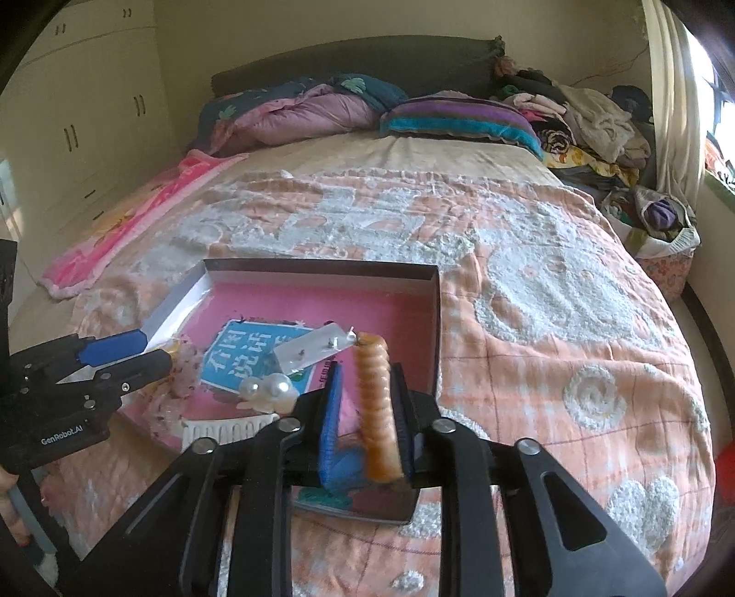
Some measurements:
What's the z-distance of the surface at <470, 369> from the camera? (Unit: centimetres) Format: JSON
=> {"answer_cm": 21.9}
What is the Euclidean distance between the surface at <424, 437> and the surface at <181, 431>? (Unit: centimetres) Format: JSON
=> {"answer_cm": 17.8}
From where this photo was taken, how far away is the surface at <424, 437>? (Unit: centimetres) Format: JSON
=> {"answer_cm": 7.3}
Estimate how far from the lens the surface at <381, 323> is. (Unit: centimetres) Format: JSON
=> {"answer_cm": 26.9}
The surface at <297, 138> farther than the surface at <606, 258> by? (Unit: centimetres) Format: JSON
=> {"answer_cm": 76.4}
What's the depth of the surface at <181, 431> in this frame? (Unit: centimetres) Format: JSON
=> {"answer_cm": 15.5}
